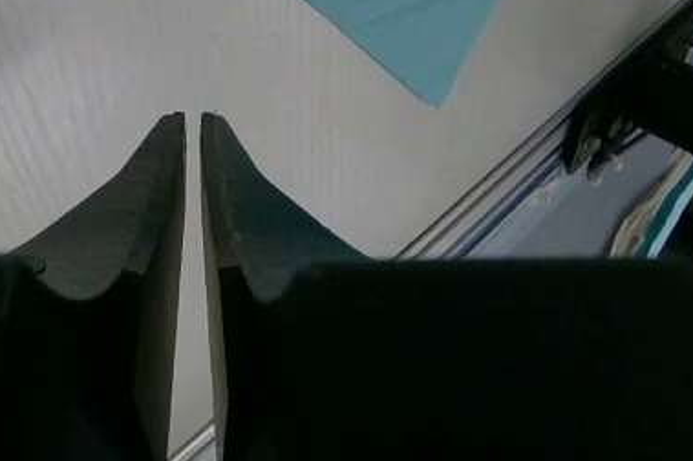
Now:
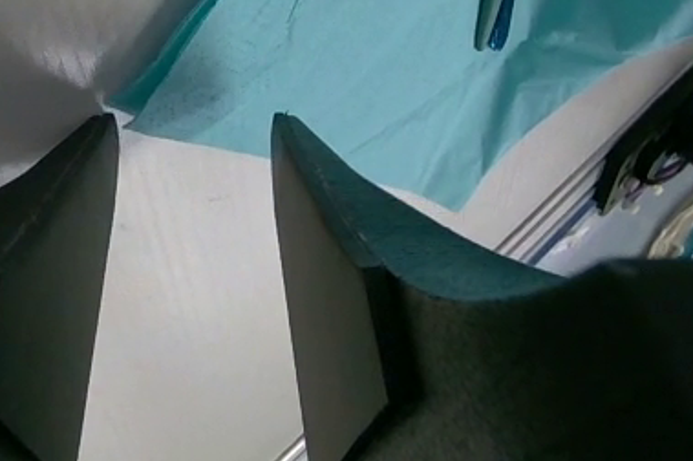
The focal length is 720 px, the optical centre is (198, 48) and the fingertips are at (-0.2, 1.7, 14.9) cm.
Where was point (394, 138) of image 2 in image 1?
[400, 22]
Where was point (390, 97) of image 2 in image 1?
out of view
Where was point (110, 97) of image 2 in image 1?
out of view
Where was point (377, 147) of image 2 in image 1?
[387, 26]
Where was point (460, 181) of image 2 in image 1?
[447, 86]
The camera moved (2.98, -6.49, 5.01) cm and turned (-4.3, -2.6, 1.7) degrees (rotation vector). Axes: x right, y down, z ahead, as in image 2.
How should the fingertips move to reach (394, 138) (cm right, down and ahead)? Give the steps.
Same point in image 1: (400, 22)
Lens distortion: small
Corrected for the turn = (400, 22) rotated by (4.3, 2.6, -1.7) degrees = (435, -40)
Disparity in y = -40 - 138 = -178 px
Pixels from centre = -40 - 48 = -88 px
Depth = (focal length * move down - pixels from centre * move ahead) / disparity = (720 * (-6.49) - (-88) * 5.01) / (-178) = (-4672.8 - (-440.88)) / (-178) = -4231.92 / (-178) = 23.8 cm
Right of the camera = (x - centre x) * depth / focal length = (394 - 198) * 23.8 / 720 = 6.5 cm
Down from the camera = (y - centre y) * depth / focal length = (138 - 48) * 23.8 / 720 = 3.0 cm
From the fingertips = (right, down, depth) - fingertips = (6.5, 3.0, 23.8) - (-0.2, 1.7, 14.9) = (6.7, 1.3, 8.9) cm
Between the fingers? no
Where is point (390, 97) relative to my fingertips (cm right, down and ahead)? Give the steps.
Same point in image 1: out of view, so can't triangulate
Estimated depth: about 21.8 cm
Right of the camera = (x - centre x) * depth / focal length = (390 - 198) * 21.8 / 720 = 5.8 cm
Down from the camera = (y - centre y) * depth / focal length = (97 - 48) * 21.8 / 720 = 1.5 cm
From the fingertips = (right, down, depth) - fingertips = (5.8, 1.5, 21.8) - (-0.2, 1.7, 14.9) = (6.0, -0.2, 6.9) cm
Between the fingers? no
